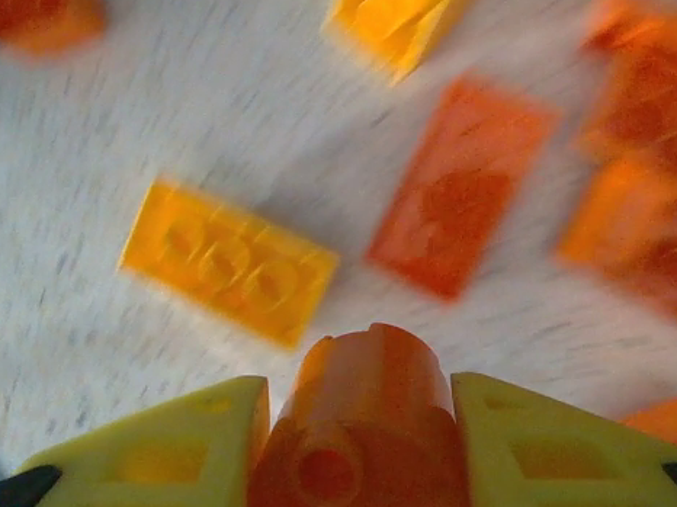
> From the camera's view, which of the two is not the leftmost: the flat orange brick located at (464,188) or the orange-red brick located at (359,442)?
the flat orange brick
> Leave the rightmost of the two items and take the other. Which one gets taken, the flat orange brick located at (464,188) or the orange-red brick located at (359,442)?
the orange-red brick
